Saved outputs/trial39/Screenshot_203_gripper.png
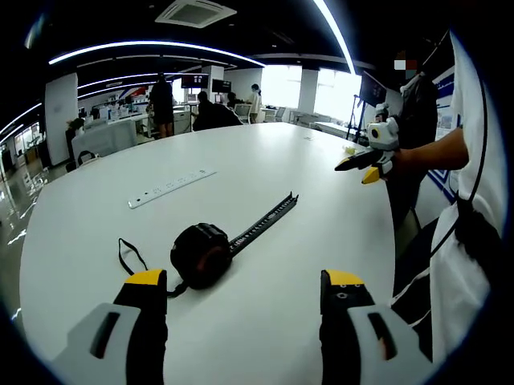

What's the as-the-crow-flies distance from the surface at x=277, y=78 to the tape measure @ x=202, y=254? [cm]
684.5 cm.
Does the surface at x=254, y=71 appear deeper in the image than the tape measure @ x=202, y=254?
Yep.
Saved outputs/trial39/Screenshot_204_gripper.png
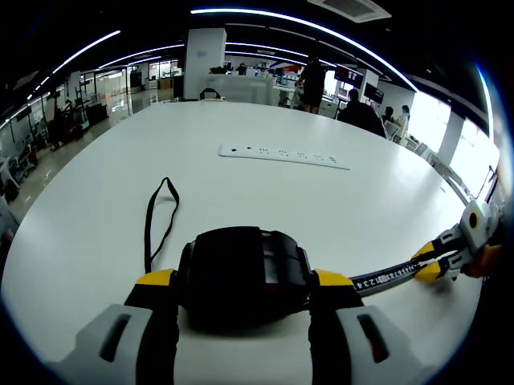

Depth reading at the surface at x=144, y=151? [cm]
30.4 cm.
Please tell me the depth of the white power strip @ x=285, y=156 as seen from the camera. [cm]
33.7 cm.
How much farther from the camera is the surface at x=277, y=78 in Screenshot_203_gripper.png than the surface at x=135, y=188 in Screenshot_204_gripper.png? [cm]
506.4 cm.
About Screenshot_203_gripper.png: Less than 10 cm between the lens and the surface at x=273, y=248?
Nope.
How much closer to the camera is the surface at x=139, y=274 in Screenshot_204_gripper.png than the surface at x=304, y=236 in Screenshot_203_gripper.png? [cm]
19.9 cm.
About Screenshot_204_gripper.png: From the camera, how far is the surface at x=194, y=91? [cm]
406.1 cm.
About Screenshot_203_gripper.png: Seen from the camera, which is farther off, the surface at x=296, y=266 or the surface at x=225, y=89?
The surface at x=225, y=89.
